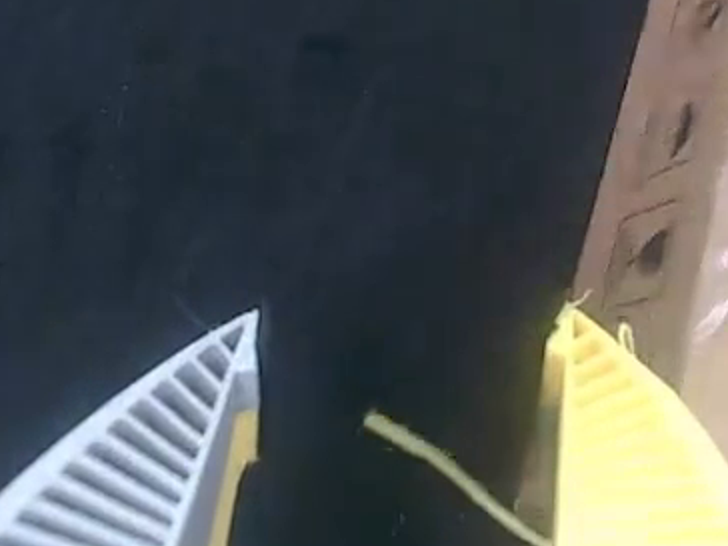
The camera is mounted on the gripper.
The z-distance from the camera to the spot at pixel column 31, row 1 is 18.5 centimeters.
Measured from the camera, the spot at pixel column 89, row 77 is 18.7 centimeters away.
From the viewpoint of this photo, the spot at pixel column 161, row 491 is 10.1 centimeters away.
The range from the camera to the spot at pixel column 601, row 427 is 11.2 centimeters.
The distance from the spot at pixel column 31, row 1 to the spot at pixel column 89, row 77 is 1.9 centimeters.
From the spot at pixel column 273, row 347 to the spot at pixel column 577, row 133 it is 9.3 centimeters.
